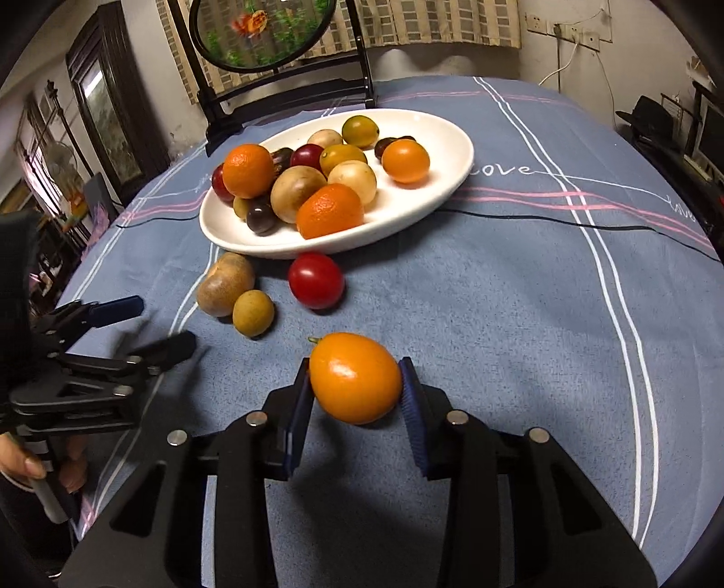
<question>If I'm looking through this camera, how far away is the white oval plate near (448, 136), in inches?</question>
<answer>8.8</answer>
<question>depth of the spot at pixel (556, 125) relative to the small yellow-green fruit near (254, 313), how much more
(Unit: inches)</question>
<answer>4.1</answer>
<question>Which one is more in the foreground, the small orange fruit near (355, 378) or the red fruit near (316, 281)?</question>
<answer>small orange fruit</answer>
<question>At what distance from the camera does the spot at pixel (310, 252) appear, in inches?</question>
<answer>6.2</answer>
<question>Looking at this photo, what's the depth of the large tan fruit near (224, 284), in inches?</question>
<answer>6.3</answer>
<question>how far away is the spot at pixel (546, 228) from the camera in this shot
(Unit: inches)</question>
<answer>6.3</answer>
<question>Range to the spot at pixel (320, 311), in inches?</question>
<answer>6.4</answer>
